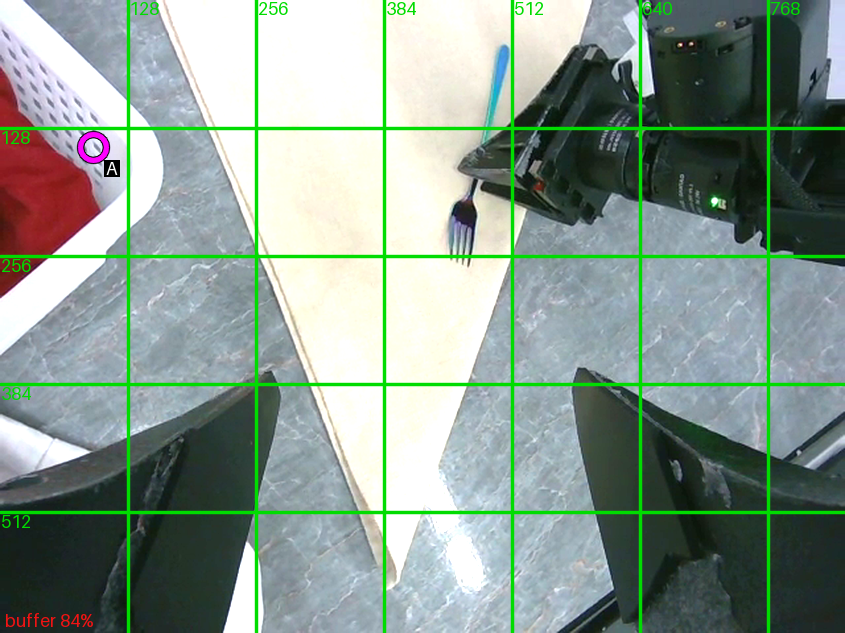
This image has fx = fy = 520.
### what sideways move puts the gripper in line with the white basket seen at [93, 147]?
left: 0.184 metres

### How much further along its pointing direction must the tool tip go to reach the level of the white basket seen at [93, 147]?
0.173 metres

